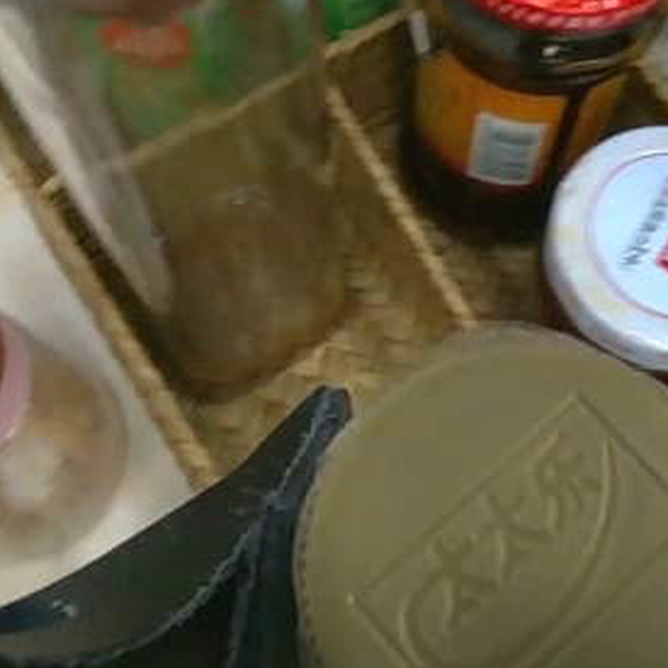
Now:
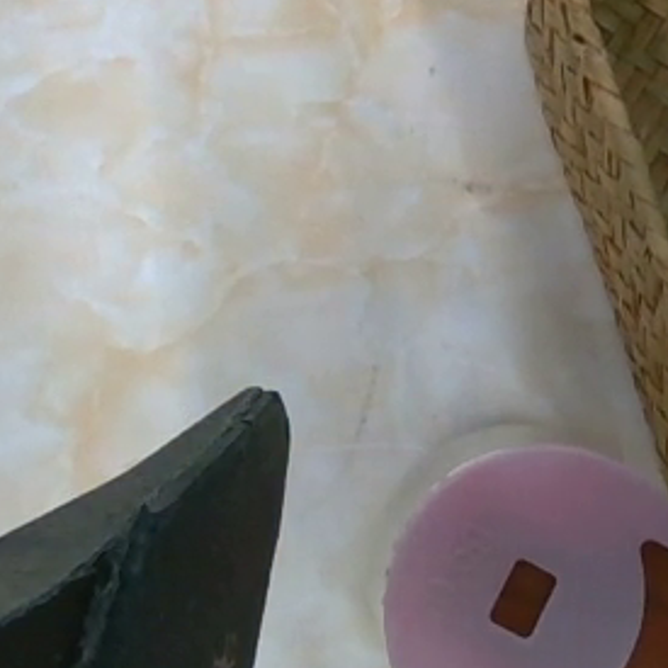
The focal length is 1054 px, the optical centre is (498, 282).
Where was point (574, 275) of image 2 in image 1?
[36, 241]
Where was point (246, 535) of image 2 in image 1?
on the gripper
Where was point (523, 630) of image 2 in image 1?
out of view
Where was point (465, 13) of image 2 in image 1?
out of view
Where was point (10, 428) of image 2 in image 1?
out of view
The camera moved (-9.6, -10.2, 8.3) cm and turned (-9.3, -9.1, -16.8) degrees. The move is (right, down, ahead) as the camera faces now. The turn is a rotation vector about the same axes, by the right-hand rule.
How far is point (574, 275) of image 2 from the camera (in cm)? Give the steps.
Match in image 1: (36, 241)
Lens distortion: small
With the camera's turn undone = (36, 241) rotated by (9.3, 9.1, 16.8) degrees = (267, -30)
Disparity in x = 267 - 574 = -307 px
Pixels from centre = 267 - 498 = -231 px
Depth = (focal length · move right - pixels from centre · move ahead) / disparity = (1054 · (-9.6) - (-231) · 8.3) / (-307) = (-10118.4 - (-1917.3)) / (-307) = -8201.1 / (-307) = 26.7 cm
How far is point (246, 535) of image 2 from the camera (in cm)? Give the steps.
Match in image 1: it moves with the camera, so can't triangulate
Depth ≈ 12.5 cm
